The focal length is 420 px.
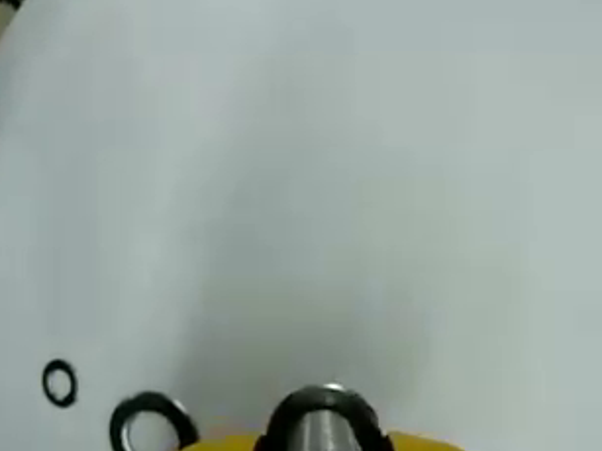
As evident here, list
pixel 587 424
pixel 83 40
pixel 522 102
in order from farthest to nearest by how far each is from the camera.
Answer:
pixel 83 40
pixel 522 102
pixel 587 424

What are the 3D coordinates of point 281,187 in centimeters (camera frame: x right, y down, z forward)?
(-0.7, -1.4, 15.2)

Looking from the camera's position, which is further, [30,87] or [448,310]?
[30,87]

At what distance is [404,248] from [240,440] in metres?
0.086

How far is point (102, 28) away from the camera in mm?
183

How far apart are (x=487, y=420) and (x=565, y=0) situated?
0.229 metres

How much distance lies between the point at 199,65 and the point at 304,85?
48 mm

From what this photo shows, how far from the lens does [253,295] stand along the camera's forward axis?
0.464 ft

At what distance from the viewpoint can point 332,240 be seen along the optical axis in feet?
0.479

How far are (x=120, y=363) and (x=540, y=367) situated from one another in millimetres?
156

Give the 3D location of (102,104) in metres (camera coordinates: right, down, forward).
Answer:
(-0.089, -0.056, 0.167)

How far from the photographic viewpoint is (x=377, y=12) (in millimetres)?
176

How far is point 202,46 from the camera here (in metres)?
0.174

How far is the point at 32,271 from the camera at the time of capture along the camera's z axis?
147 mm

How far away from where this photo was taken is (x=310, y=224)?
0.148 metres

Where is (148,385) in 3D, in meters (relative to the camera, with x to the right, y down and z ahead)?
(-0.055, 0.056, 0.133)

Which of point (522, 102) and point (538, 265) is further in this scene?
point (522, 102)

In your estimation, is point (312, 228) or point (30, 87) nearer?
point (312, 228)

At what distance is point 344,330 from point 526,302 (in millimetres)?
70

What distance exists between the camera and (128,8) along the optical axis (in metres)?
0.186

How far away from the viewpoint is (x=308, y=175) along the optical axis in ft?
0.503

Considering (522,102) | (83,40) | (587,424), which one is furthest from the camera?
(83,40)

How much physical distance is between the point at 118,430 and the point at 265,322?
0.069 metres
